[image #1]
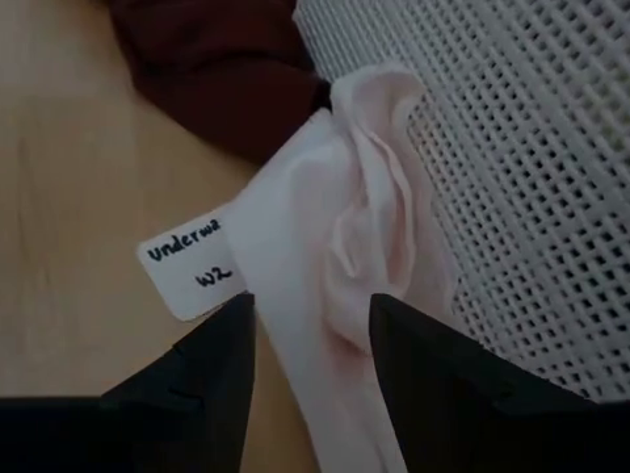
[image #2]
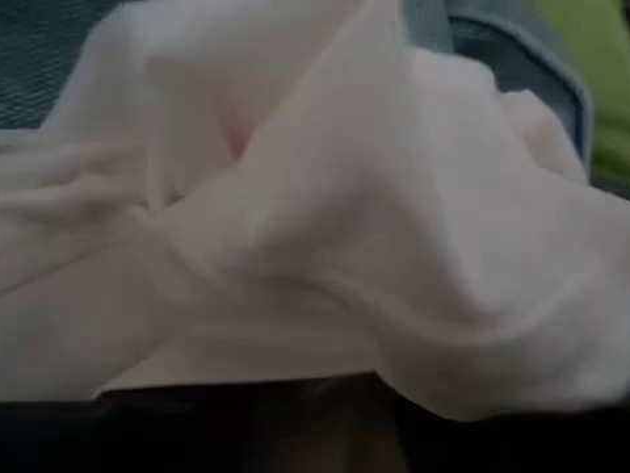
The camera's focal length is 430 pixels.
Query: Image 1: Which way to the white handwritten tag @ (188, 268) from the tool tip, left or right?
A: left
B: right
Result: A
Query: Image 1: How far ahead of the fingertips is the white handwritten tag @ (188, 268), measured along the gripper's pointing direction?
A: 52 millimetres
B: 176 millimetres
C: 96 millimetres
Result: A
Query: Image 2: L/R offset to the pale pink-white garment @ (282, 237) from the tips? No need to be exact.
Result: 9 millimetres to the left
